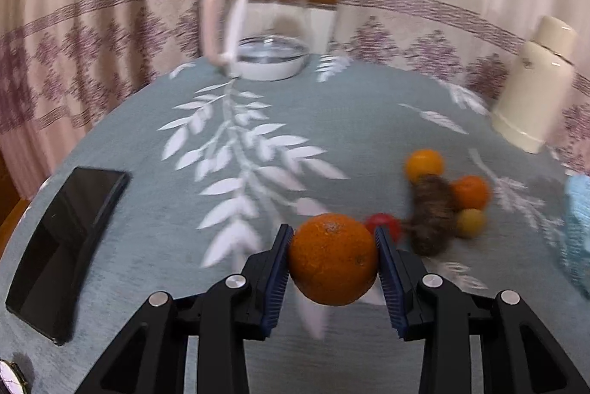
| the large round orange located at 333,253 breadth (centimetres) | 3.5 |
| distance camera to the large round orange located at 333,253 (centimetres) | 9.4 |
